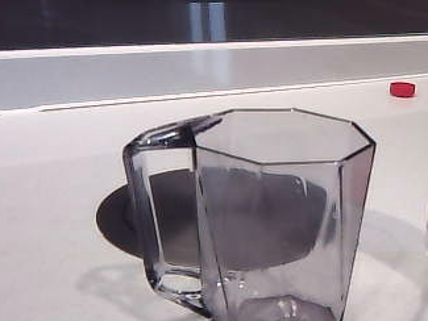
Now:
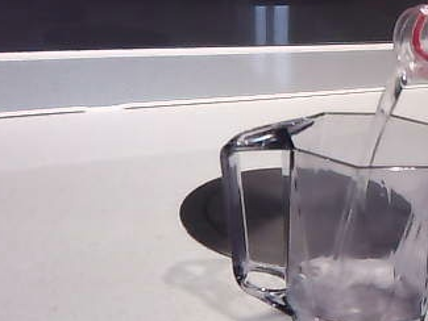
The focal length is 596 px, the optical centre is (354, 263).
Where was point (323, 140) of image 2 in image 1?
[233, 137]
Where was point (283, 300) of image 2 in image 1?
[200, 302]
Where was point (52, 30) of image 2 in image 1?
out of view
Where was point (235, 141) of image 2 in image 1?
[138, 140]
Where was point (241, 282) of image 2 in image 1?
[155, 285]
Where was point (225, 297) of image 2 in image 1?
[142, 302]
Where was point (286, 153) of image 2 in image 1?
[189, 151]
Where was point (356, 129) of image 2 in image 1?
[265, 126]
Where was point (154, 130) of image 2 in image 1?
[72, 133]
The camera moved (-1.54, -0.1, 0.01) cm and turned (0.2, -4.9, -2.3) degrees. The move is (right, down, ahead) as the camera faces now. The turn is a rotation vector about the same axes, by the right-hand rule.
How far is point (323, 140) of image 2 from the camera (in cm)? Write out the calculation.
Match in image 1: (233, 137)
Lens distortion: small
Corrected for the turn = (233, 137) rotated by (-0.2, 4.9, 2.3) degrees = (290, 137)
Shift in x = 290 - 323 = -33 px
Pixels from centre = 290 - 354 = -64 px
Depth = (focal length × move right - pixels from centre × move ahead) / shift = (596 × (-1.54) - (-64) × 0.01) / (-33) = (-917.84 - (-0.64)) / (-33) = -917.2 / (-33) = 27.8 cm
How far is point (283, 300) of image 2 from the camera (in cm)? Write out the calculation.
Match in image 1: (200, 302)
Lens distortion: small
Corrected for the turn = (200, 302) rotated by (-0.2, 4.9, 2.3) degrees = (252, 298)
Shift in x = 252 - 283 = -31 px
Pixels from centre = 252 - 354 = -102 px
Depth = (focal length × move right - pixels from centre × move ahead) / shift = (596 × (-1.54) - (-102) × 0.01) / (-31) = (-917.84 - (-1.02)) / (-31) = -916.82 / (-31) = 29.6 cm
